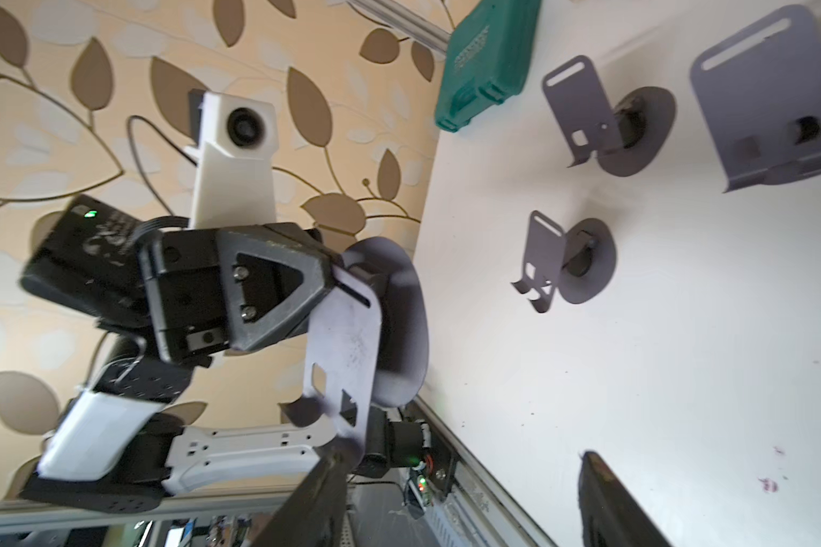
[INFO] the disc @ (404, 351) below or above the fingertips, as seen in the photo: Above.
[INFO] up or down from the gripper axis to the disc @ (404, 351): Down.
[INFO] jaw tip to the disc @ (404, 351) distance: 88 mm.
